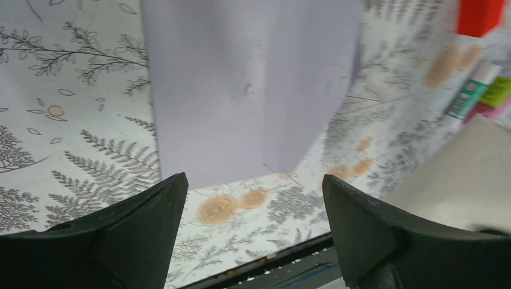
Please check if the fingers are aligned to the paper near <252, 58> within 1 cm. No.
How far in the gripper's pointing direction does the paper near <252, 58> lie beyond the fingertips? Around 92 mm.
